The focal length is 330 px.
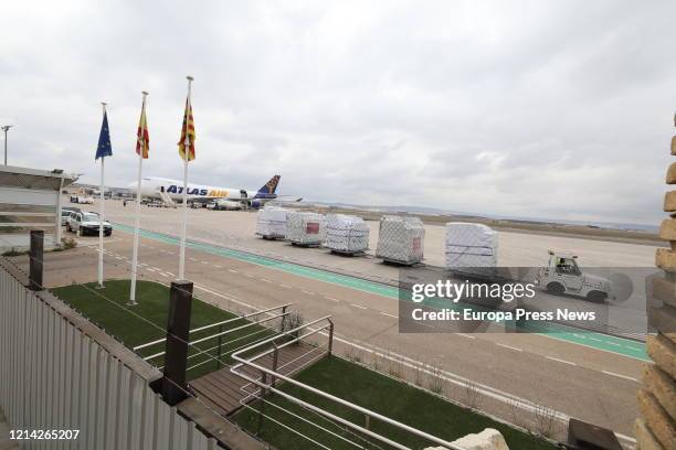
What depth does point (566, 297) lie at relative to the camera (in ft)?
65.8

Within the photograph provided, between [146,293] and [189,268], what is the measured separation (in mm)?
6242

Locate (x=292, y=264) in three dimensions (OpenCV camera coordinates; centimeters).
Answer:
(-346, 296, 2502)

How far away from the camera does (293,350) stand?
1016 cm

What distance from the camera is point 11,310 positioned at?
697 centimetres

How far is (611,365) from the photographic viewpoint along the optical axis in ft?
37.9

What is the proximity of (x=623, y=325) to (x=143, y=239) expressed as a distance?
116 feet

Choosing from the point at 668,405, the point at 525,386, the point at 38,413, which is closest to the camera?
the point at 668,405

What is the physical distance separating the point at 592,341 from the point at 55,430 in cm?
1748

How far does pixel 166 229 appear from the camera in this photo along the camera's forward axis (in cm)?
3909

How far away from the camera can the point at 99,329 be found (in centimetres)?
489

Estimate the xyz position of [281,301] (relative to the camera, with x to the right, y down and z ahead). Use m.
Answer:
(-2.73, 3.69, 15.93)

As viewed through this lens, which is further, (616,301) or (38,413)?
(616,301)

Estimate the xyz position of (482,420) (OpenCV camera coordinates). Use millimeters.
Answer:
(3299, 4487, 7594)

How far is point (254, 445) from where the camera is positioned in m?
3.05

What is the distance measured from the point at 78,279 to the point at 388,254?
763 inches

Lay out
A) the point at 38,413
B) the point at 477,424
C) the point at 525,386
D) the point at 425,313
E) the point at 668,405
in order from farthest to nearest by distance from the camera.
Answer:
the point at 425,313, the point at 525,386, the point at 477,424, the point at 38,413, the point at 668,405

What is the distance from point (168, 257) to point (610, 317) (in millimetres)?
27459

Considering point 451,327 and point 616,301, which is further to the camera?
point 616,301

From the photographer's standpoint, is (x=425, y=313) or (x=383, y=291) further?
(x=383, y=291)

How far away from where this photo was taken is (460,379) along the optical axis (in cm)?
973

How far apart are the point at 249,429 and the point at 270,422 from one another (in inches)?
19.3

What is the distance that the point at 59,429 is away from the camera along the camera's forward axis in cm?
547
